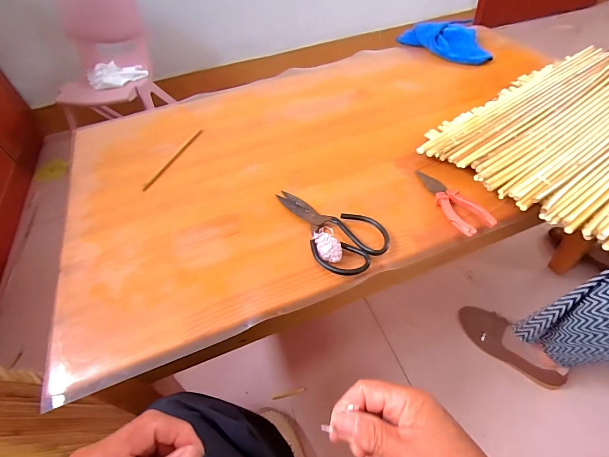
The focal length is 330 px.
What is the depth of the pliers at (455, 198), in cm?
49.8
